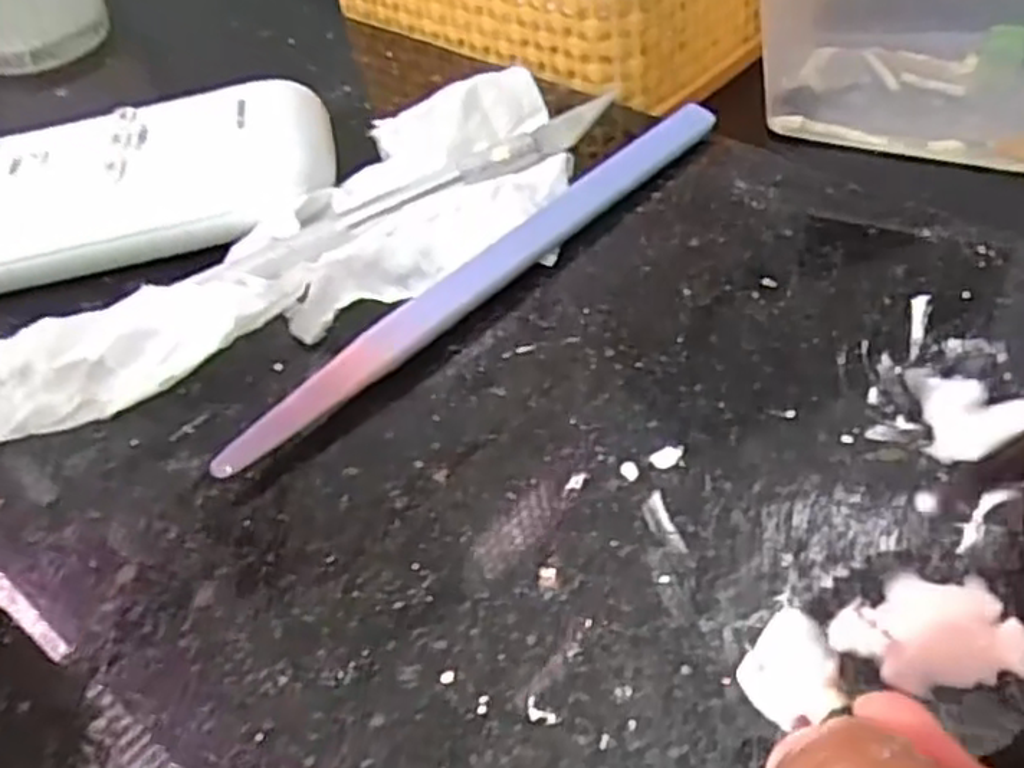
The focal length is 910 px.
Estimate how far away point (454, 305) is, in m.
0.184
